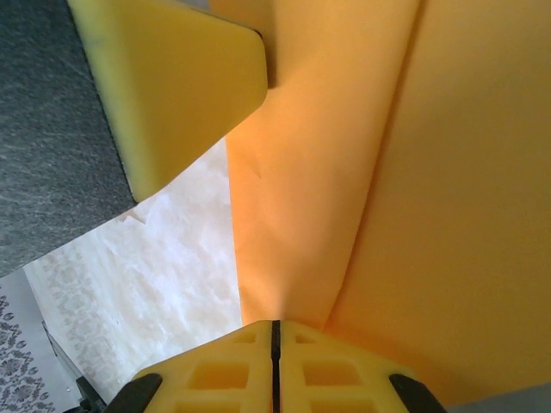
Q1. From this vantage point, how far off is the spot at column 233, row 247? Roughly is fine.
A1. 5 inches

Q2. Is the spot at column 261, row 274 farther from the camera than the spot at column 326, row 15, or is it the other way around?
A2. the spot at column 261, row 274

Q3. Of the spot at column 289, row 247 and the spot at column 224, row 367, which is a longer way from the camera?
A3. the spot at column 289, row 247

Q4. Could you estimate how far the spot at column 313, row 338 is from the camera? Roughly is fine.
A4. 3 inches

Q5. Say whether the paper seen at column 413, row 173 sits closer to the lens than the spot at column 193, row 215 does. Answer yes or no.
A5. yes

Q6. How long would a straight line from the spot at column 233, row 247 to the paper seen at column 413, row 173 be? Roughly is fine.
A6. 3 inches

